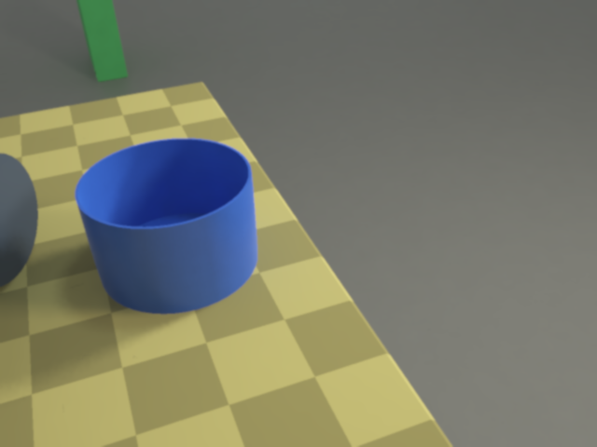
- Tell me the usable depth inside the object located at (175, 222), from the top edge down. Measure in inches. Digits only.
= 1.9
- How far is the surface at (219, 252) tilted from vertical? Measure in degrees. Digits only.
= 1
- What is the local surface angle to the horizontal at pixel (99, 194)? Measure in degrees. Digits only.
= 89
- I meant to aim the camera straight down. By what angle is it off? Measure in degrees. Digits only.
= 55
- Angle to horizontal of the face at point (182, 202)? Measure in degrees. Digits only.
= 88
